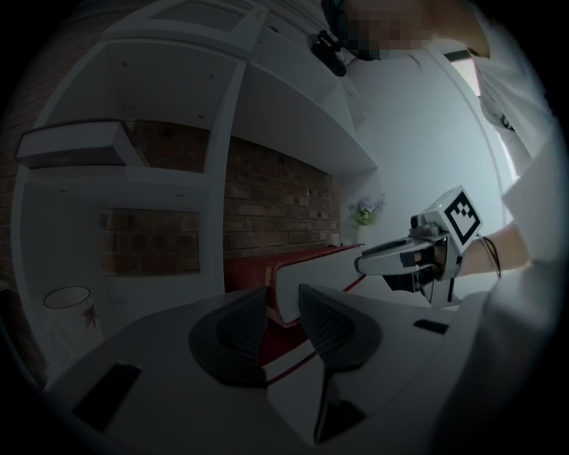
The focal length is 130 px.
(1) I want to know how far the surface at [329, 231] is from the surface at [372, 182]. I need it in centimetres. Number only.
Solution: 36.4
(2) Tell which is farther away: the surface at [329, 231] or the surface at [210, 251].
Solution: surface at [329, 231]
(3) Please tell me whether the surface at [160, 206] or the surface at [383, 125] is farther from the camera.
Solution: surface at [383, 125]
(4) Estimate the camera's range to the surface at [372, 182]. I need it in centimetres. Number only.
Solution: 59.2
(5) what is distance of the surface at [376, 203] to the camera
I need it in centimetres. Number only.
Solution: 53.6
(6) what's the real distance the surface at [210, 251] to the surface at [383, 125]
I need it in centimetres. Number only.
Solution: 92.2
